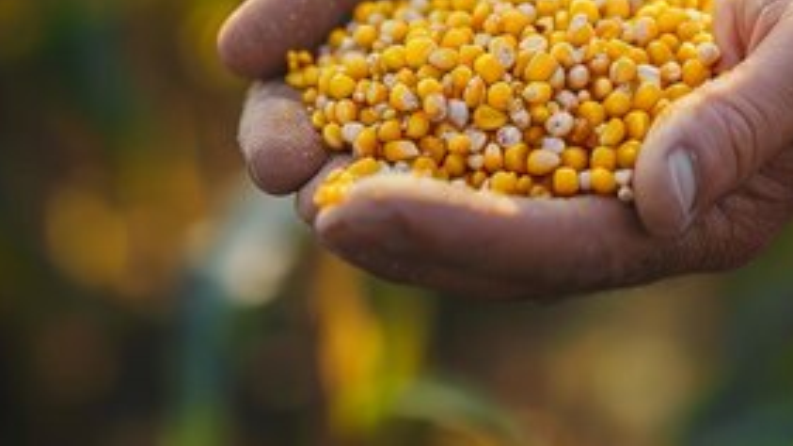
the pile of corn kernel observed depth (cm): 78.7
